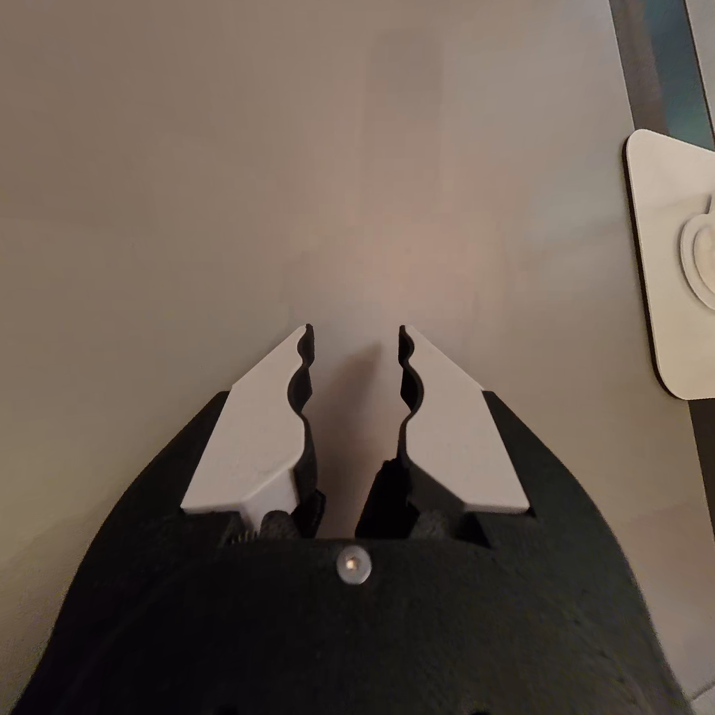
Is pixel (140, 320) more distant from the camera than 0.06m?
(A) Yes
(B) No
(A)
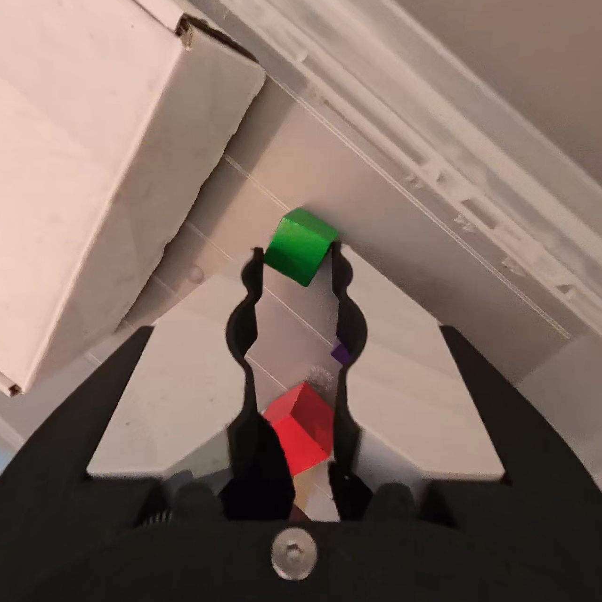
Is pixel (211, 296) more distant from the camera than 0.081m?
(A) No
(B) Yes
(B)
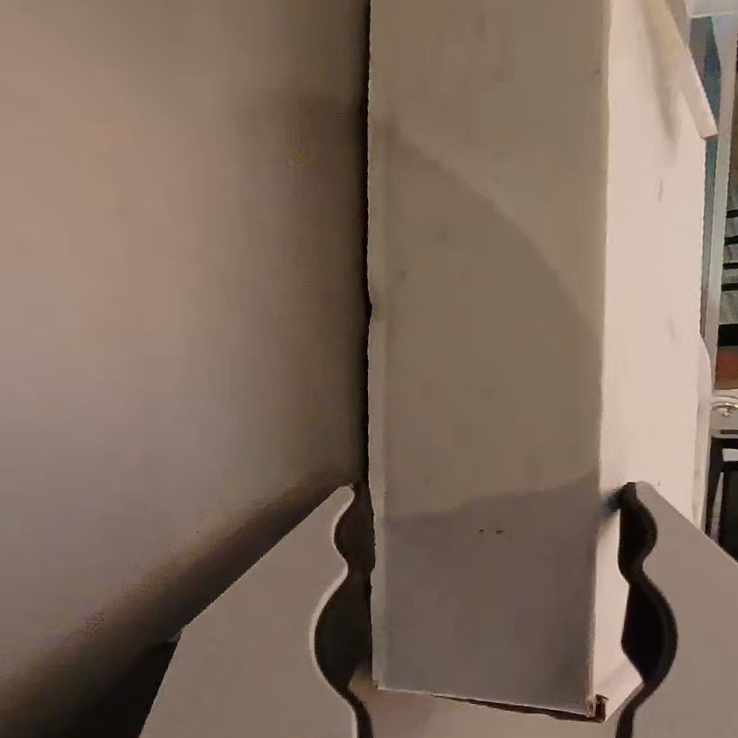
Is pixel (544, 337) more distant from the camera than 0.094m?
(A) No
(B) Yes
(B)
